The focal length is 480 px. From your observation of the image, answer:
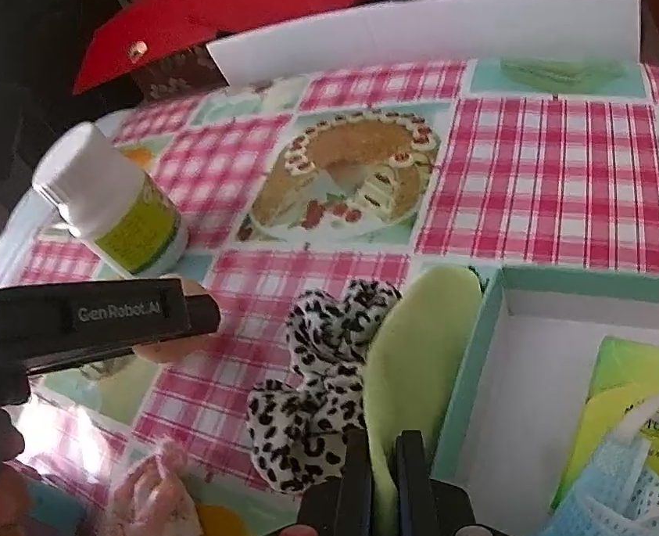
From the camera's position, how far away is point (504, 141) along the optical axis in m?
0.253

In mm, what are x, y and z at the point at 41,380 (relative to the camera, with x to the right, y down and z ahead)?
(-208, 74, 293)

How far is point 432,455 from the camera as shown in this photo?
13.8 centimetres

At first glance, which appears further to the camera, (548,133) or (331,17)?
(331,17)

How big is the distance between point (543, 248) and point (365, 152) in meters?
0.131

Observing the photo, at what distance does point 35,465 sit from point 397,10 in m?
0.425

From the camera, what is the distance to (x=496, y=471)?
151mm

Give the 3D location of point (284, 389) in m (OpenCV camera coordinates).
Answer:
(-0.017, 0.044, 0.172)

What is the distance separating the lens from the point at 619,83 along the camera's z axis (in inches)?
9.70

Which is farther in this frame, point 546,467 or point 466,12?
point 466,12

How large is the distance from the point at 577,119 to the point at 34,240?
0.469 m

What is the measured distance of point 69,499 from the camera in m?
0.207

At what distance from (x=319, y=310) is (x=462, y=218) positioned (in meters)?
0.091

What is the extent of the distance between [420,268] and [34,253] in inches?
14.61

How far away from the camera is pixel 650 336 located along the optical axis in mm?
155

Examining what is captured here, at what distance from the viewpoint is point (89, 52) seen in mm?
620

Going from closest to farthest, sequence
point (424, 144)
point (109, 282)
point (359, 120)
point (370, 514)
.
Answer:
point (370, 514) < point (109, 282) < point (424, 144) < point (359, 120)

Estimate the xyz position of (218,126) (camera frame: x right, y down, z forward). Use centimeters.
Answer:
(-9.4, -11.9, 38.3)

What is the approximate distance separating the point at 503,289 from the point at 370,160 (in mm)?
140

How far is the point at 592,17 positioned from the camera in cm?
28.4

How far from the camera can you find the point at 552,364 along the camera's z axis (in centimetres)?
16.6

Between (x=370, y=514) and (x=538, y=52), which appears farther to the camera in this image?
(x=538, y=52)

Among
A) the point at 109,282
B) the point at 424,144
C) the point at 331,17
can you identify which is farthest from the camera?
the point at 331,17
